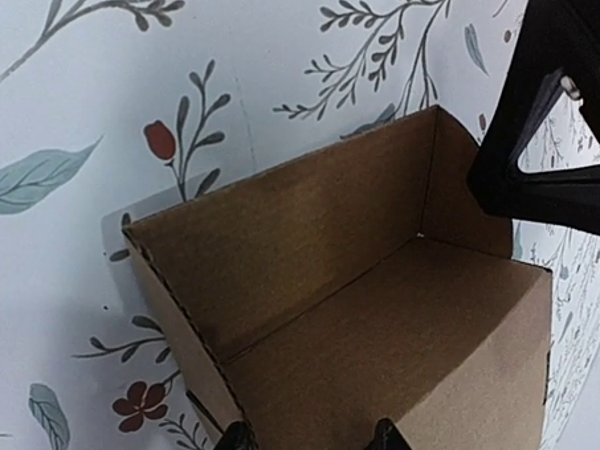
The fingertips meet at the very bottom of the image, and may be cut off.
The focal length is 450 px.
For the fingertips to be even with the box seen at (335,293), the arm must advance 5.6 cm.
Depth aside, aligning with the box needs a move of 0.9 cm right and 0.2 cm up.
